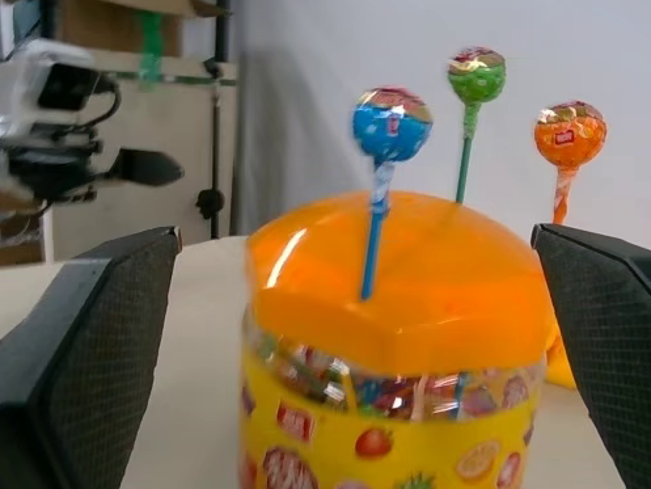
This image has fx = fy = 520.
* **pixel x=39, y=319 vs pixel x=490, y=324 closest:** pixel x=39, y=319
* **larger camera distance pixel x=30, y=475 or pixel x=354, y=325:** pixel x=354, y=325
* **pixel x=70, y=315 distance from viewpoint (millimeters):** 66
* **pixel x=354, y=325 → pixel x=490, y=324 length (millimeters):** 48
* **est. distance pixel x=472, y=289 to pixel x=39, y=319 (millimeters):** 153
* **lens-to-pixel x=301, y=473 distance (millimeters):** 208
